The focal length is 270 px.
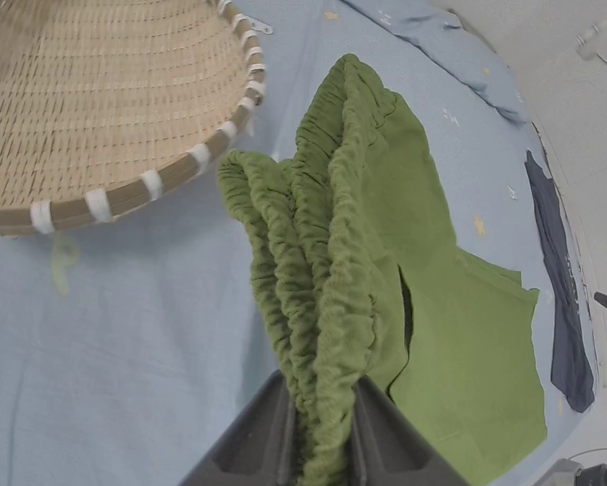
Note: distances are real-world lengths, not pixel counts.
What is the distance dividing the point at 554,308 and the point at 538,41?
145.9cm

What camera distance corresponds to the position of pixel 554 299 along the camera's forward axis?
47.1 centimetres

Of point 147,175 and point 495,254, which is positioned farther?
point 495,254

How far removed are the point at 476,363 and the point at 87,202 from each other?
0.386 m

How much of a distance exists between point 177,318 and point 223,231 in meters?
0.072

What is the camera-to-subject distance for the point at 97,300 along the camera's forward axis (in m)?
0.154

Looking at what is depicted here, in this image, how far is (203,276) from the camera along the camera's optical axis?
0.190 metres

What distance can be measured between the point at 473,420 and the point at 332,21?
0.631 metres

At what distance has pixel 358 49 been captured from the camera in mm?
397

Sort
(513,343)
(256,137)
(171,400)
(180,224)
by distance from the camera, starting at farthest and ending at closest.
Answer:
1. (513,343)
2. (256,137)
3. (180,224)
4. (171,400)

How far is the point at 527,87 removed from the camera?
3.116 ft

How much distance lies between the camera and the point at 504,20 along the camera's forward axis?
107.0 centimetres

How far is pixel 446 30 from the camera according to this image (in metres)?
0.567

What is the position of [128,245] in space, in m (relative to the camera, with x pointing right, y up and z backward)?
(-0.122, -0.002, -0.172)

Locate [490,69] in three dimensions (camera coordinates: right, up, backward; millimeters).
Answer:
(562, 523, -621)

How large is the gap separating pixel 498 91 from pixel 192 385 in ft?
3.236

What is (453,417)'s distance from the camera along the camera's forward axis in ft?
0.756

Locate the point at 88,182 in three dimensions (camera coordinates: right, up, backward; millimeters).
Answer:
(-157, 42, -166)

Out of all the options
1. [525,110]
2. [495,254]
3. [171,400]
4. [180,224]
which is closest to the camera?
[171,400]

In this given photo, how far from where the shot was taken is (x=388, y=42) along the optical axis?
1.549 feet

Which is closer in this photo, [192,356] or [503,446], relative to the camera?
[192,356]

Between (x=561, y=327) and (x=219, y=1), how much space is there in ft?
2.676

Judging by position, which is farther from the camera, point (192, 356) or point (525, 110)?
point (525, 110)
